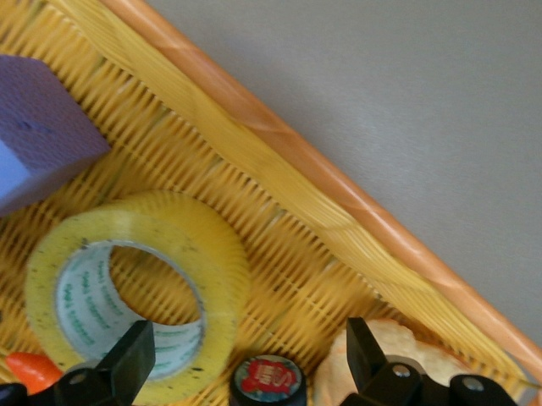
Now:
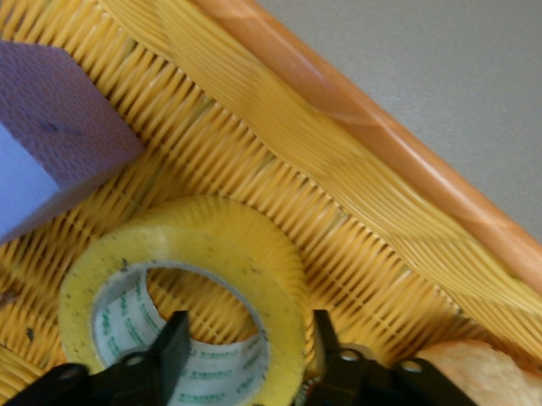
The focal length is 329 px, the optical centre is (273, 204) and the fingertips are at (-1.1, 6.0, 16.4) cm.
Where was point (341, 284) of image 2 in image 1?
[279, 271]
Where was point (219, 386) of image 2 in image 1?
[167, 357]
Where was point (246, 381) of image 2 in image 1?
[189, 350]
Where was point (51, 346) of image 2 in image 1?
[18, 327]
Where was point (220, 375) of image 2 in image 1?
[169, 349]
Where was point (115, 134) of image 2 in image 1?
[83, 134]
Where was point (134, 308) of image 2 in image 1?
[95, 288]
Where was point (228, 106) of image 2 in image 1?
[181, 115]
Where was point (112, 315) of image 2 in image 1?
[74, 291]
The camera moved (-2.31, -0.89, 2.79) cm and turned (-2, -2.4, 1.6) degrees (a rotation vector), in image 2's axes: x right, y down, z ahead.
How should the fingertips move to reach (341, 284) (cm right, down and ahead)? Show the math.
In image 1: (279, 271)
Lens distortion: small
Corrected for the turn = (279, 271) rotated by (2, 2.4, -1.6) degrees = (294, 259)
Parallax in x = 294 - 341 = -47 px
Pixels from centre = 294 - 273 = 21 px
Depth = (focal length * move right - pixels from centre * move ahead) / parallax = (329 * (-2.31) - 21 * 2.79) / (-47) = (-759.99 - 58.59) / (-47) = -818.58 / (-47) = 17.4 cm
Right of the camera = (x - centre x) * depth / focal length = (341 - 273) * 17.4 / 329 = 3.6 cm
Down from the camera = (y - centre y) * depth / focal length = (284 - 204) * 17.4 / 329 = 4.2 cm
From the fingertips = (right, down, depth) - fingertips = (3.6, 4.2, 17.4) - (-1.1, 6.0, 16.4) = (4.7, -1.8, 1.0) cm
Is that point where the fingertips would close? maybe
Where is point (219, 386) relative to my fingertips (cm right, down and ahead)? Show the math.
In image 1: (167, 357)
Lens distortion: small
Corrected for the turn = (167, 357) rotated by (2, 2.4, -1.6) degrees = (188, 344)
Parallax in y = 344 - 386 = -42 px
Pixels from centre = 344 - 204 = 140 px
Depth = (focal length * move down - pixels from centre * move ahead) / parallax = (329 * (-0.89) - 140 * 2.79) / (-42) = (-292.81 - 390.6) / (-42) = -683.41 / (-42) = 16.3 cm
Right of the camera: about -2.7 cm
Down from the camera: about 9.2 cm
From the fingertips = (right, down, depth) - fingertips = (-2.7, 9.2, 16.3) - (-1.1, 6.0, 16.4) = (-1.6, 3.2, -0.1) cm
Is that point where the fingertips would close? no
